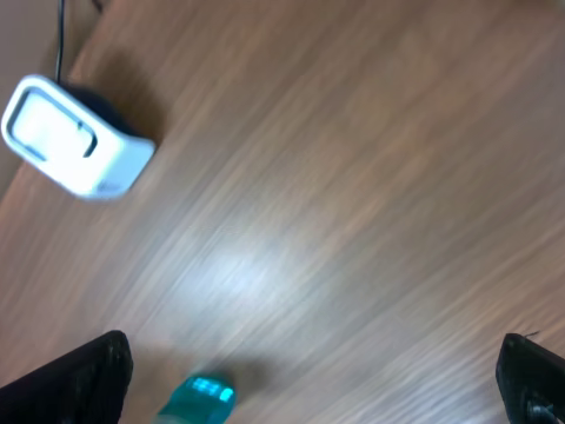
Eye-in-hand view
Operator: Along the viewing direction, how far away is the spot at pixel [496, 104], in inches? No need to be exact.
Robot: 13 in
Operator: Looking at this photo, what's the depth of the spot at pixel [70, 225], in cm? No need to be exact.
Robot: 54 cm
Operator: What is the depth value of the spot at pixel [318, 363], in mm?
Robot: 434 mm
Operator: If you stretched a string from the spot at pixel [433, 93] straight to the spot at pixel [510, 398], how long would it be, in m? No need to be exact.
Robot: 0.31 m
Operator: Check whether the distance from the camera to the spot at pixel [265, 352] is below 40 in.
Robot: Yes
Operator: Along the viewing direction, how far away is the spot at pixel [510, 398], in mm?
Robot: 86 mm
